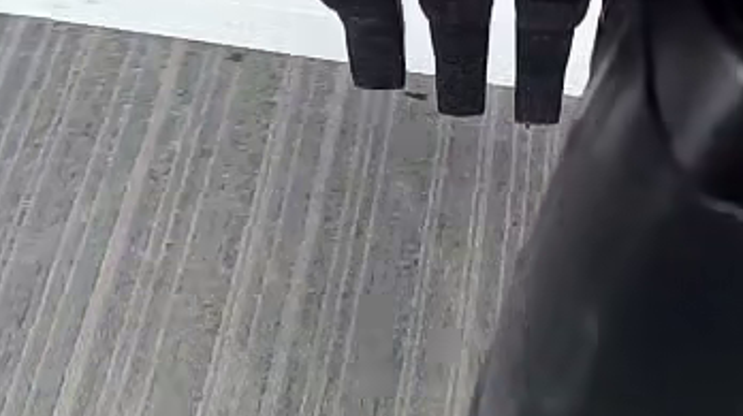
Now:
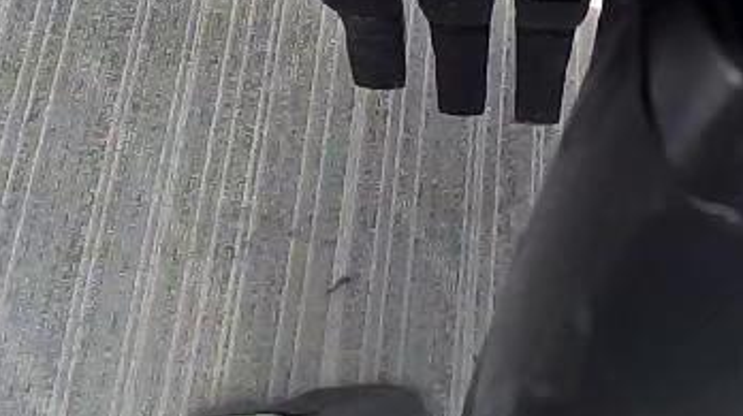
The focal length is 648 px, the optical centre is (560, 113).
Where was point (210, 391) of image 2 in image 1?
out of view
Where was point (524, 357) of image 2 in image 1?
on the gripper
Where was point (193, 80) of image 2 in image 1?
[485, 200]
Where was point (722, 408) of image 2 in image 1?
on the gripper
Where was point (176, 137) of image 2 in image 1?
[474, 253]
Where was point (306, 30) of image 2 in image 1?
hidden
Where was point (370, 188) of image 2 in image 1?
hidden
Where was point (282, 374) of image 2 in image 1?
out of view
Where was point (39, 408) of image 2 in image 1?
out of view
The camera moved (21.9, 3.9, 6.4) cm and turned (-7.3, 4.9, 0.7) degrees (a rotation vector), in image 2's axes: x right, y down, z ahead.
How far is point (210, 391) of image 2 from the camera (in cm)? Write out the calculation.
Match in image 1: out of view, so can't triangulate
Depth ≈ 56.7 cm
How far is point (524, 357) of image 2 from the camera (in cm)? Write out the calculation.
Match in image 1: it moves with the camera, so can't triangulate
Depth ≈ 6.7 cm
